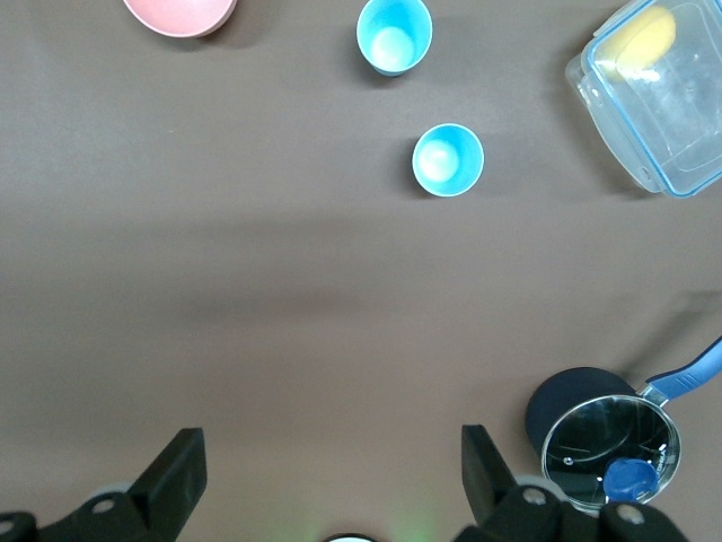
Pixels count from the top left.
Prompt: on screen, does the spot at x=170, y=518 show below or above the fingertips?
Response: Below.

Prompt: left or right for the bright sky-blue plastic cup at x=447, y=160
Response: Right.

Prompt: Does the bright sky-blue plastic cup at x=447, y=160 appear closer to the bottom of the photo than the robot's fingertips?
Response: No.

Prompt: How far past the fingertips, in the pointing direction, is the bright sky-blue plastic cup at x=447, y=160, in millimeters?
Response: 394 mm.

